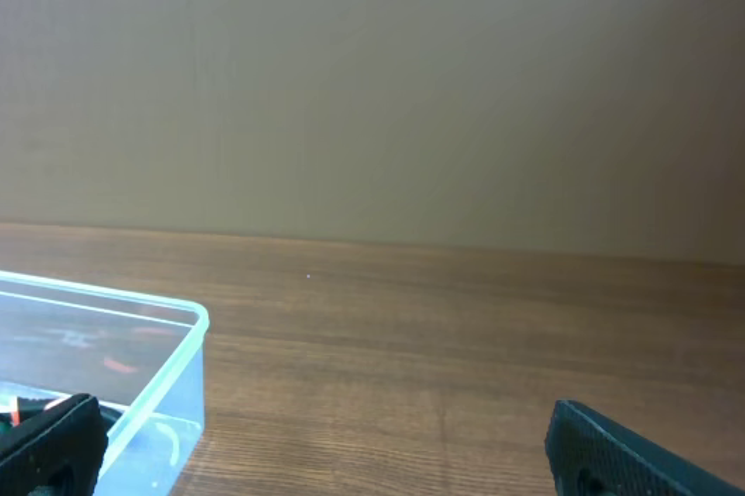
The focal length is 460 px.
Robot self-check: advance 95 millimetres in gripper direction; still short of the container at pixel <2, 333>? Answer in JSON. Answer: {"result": true}
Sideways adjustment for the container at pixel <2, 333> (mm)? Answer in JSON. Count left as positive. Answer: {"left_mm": 254}
